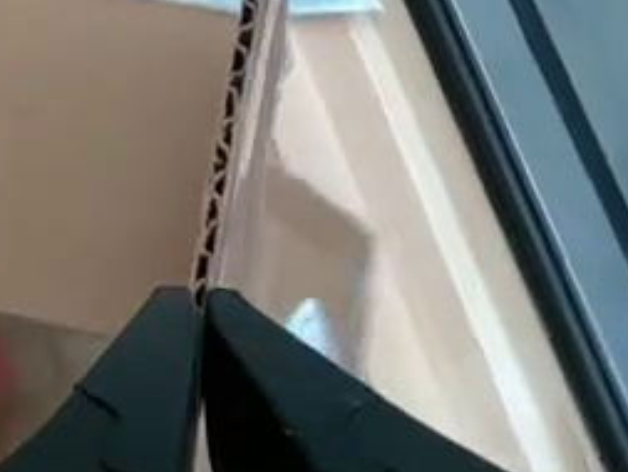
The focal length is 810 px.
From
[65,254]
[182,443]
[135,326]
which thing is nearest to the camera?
[182,443]

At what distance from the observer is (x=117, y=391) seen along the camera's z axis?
0.239 feet

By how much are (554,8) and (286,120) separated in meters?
1.541

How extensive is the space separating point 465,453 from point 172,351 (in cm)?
3.0

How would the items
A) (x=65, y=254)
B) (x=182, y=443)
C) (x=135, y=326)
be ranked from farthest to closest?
(x=65, y=254), (x=135, y=326), (x=182, y=443)

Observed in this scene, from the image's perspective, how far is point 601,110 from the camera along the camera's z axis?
1.884 m

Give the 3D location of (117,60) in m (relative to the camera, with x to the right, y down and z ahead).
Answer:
(-0.053, -0.047, 0.211)

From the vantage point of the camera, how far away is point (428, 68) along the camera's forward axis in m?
0.580

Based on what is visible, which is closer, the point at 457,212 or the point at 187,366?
the point at 187,366

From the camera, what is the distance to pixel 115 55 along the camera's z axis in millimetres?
211

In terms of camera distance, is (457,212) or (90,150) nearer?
(90,150)

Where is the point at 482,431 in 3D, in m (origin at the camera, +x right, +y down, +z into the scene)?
(0.098, 0.118, 0.535)

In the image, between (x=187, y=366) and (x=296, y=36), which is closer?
(x=187, y=366)

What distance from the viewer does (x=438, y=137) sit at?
57.0cm

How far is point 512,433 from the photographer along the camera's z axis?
0.546m

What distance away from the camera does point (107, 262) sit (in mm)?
192

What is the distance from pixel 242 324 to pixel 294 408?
0.021m

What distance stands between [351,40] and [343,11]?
20 millimetres

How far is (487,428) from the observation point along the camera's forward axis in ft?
1.762

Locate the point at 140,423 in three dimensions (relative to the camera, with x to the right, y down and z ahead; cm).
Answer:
(-1.5, 1.6, 6.7)

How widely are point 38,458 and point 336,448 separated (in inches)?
0.93

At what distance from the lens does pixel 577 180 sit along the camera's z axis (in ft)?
5.893

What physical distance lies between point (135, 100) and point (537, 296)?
42.3 cm
